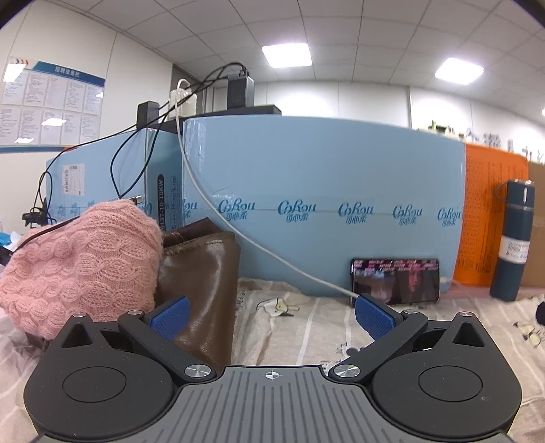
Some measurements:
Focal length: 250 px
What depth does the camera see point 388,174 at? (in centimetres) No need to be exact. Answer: 34 centimetres
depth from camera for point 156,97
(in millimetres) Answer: 2608 millimetres
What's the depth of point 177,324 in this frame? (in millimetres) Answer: 110 millimetres
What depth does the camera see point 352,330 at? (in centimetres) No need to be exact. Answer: 26 centimetres
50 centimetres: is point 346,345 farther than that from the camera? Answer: No
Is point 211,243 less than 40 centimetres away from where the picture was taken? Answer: Yes
